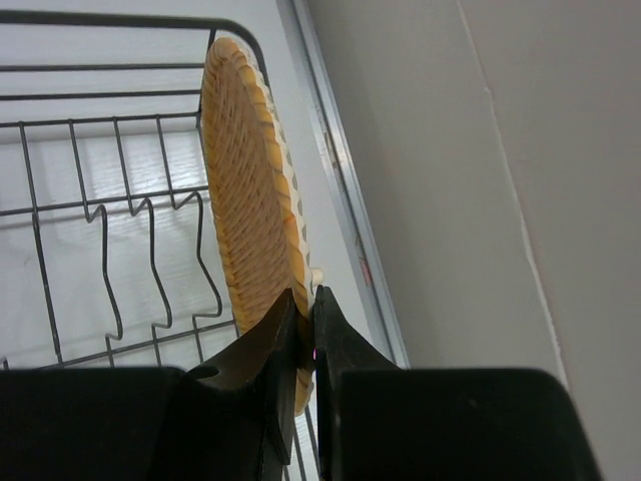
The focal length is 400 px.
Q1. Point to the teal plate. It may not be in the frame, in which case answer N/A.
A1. N/A

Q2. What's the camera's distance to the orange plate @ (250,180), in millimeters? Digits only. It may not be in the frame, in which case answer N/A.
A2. 184

